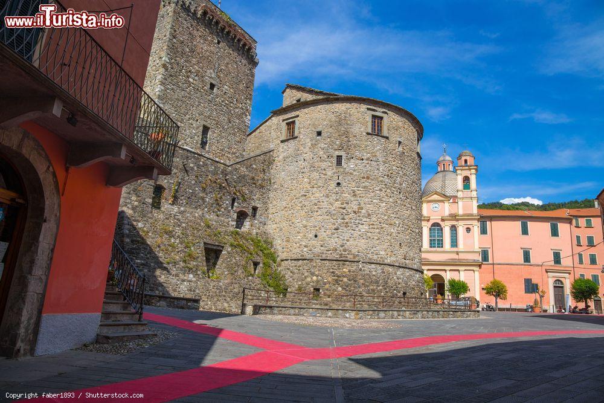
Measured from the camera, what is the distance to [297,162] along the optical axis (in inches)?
901

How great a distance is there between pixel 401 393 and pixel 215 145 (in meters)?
21.4

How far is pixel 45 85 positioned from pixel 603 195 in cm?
3975

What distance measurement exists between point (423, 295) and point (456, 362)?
17.2 meters

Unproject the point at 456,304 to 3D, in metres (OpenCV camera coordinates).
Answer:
(10.66, 7.13, 25.55)

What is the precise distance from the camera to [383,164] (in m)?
22.0

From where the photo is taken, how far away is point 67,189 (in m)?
6.07

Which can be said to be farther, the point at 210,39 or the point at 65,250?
the point at 210,39

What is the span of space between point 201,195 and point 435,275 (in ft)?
108

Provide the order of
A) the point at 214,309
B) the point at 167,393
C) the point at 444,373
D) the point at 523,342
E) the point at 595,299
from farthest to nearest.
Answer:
the point at 595,299, the point at 214,309, the point at 523,342, the point at 444,373, the point at 167,393

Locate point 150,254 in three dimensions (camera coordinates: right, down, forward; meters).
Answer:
(-6.62, 2.32, 16.11)

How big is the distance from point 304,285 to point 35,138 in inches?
647

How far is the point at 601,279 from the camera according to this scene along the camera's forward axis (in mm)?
43344

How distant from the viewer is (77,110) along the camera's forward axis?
4863mm

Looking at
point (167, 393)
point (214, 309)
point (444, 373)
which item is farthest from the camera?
point (214, 309)

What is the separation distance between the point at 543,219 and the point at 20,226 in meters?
51.8

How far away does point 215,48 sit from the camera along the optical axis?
24.5 meters

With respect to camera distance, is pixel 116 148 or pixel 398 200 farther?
pixel 398 200

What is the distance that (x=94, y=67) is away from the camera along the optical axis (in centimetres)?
654

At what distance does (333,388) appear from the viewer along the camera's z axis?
4.63 meters

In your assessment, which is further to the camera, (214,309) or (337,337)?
(214,309)

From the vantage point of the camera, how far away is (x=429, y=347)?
8.52 metres

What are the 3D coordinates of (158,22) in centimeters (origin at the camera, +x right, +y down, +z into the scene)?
(-876, -1095, 2258)
